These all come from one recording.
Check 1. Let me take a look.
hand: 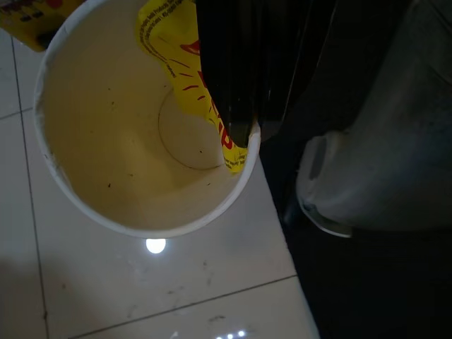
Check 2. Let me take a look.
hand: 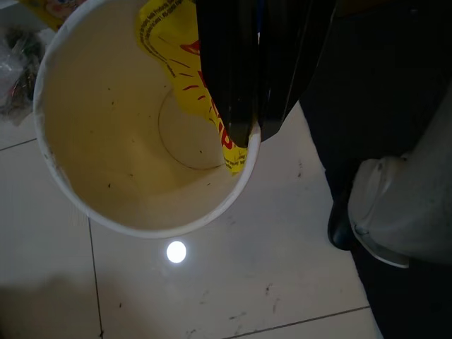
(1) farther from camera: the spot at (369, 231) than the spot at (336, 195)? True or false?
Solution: false
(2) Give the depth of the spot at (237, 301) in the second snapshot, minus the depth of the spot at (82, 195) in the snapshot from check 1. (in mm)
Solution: 449 mm
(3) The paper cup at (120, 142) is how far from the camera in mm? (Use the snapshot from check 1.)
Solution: 153 mm
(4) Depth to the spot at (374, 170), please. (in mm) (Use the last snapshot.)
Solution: 383 mm
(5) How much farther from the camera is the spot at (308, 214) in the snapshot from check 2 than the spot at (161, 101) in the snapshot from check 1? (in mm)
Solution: 377 mm
